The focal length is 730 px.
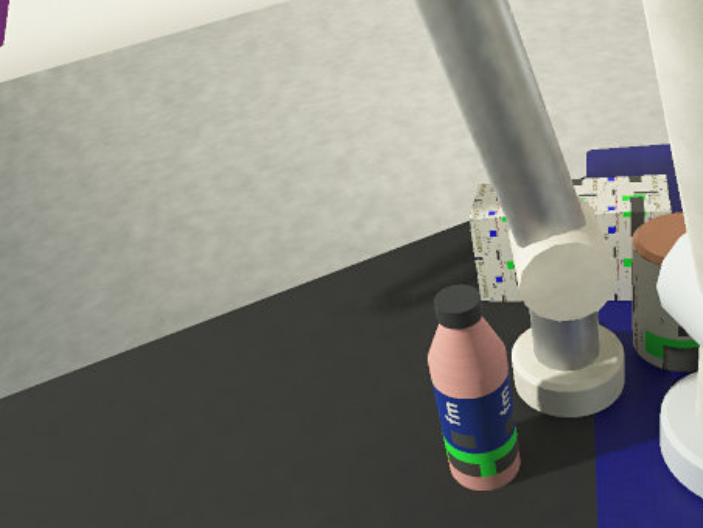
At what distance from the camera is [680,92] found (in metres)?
0.334

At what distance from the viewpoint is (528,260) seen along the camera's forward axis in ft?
1.606

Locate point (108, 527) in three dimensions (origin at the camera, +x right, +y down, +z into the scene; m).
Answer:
(-0.187, 0.202, 0.575)

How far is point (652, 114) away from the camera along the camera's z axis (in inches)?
91.43

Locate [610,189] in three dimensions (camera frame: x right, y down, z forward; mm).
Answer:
(232, -67, 641)

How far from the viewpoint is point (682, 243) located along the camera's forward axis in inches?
17.50

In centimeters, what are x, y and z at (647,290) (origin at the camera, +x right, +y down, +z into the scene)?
(22.6, 2.0, 54.4)

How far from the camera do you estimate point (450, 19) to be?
41.4 centimetres

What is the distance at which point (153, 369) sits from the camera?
0.729 m

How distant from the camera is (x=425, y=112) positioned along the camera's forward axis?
2728 millimetres

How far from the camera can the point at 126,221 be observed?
2.481 m

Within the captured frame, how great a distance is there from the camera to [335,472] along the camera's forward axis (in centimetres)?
56.7
